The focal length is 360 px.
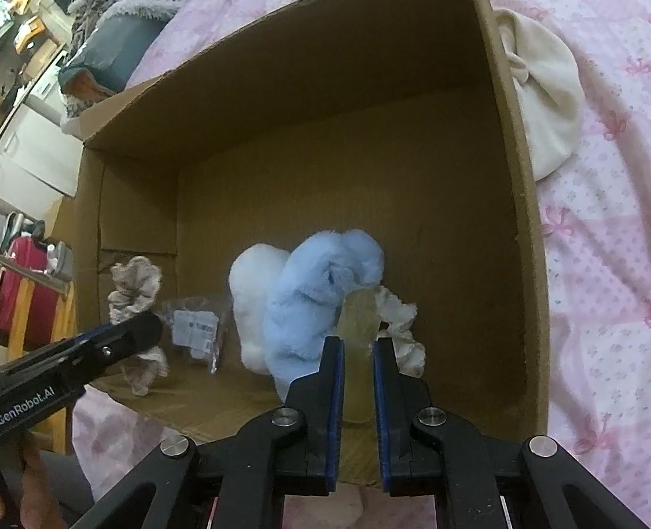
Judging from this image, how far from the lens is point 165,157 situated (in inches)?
10.74

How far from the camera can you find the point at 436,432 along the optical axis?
0.07m

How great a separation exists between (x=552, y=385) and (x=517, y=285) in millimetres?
57

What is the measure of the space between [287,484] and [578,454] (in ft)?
0.48

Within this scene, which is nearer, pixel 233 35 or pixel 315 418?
pixel 315 418

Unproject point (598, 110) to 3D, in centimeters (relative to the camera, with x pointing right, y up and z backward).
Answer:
(19.1, 11.0, -18.0)

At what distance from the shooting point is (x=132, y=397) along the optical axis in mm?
190

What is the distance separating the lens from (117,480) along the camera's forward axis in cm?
27.6

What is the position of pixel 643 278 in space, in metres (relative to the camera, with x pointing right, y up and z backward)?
(0.183, -0.009, -0.146)

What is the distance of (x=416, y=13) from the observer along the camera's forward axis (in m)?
0.12

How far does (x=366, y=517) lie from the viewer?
168mm

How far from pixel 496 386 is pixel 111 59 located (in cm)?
67.0

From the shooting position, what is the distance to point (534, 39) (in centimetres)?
17.4

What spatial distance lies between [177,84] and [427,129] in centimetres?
14.7

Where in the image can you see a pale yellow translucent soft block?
[359, 379]

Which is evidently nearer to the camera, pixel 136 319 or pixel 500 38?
pixel 500 38

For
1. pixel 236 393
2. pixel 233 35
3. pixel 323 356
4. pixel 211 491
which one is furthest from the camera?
pixel 236 393

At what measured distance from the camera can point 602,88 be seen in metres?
0.18
